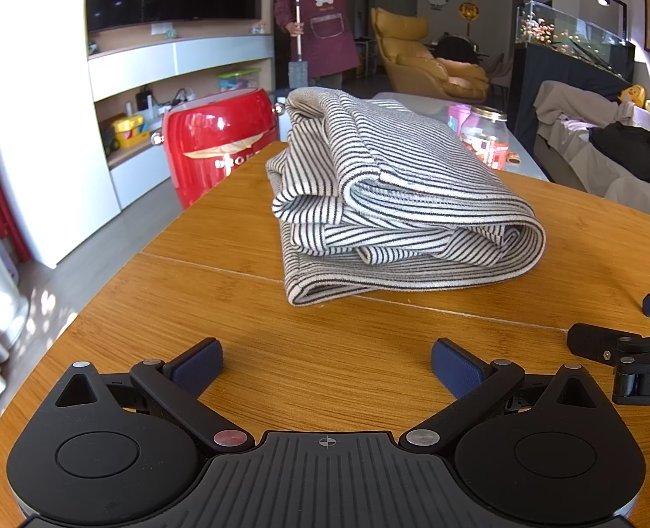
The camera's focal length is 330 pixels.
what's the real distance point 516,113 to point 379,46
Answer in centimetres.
Best guess: 116.9 centimetres.
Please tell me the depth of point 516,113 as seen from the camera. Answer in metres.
Around 1.900 metres.
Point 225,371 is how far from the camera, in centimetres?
Looks like 14.9 centimetres.
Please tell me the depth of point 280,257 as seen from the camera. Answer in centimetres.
22.0 centimetres.
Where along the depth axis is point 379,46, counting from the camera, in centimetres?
It's roughly 214.9 centimetres from the lens.
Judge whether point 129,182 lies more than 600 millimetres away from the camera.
yep
